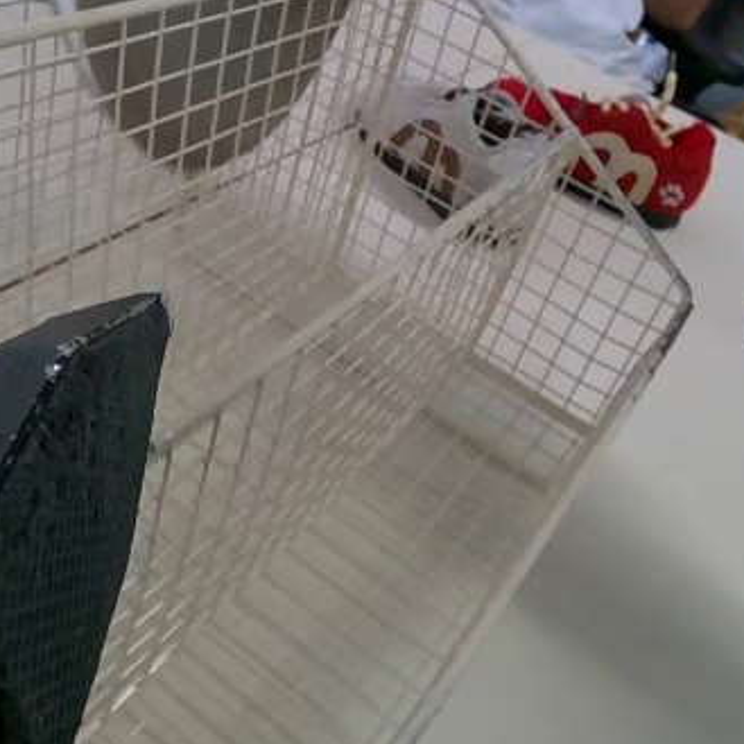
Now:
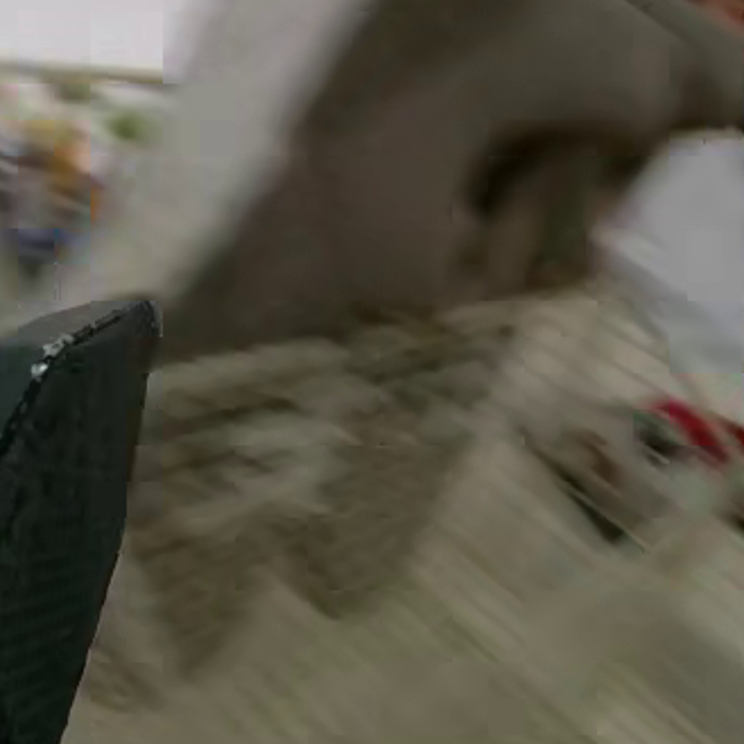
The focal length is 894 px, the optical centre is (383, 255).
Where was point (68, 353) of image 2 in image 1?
on the gripper
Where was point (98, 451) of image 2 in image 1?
on the gripper
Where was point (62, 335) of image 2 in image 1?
on the gripper
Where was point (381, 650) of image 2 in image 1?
[198, 354]
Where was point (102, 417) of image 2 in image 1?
on the gripper
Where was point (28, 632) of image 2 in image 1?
on the gripper
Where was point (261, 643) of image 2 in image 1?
hidden
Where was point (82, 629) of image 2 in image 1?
on the gripper
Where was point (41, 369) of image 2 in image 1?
on the gripper
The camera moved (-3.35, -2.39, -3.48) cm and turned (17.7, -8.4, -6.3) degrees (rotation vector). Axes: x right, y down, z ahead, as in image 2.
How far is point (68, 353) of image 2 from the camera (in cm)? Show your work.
Same point in image 1: it moves with the camera, so can't triangulate
Estimated depth ≈ 7.5 cm
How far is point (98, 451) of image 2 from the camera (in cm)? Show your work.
Same point in image 1: it moves with the camera, so can't triangulate
Estimated depth ≈ 8.2 cm
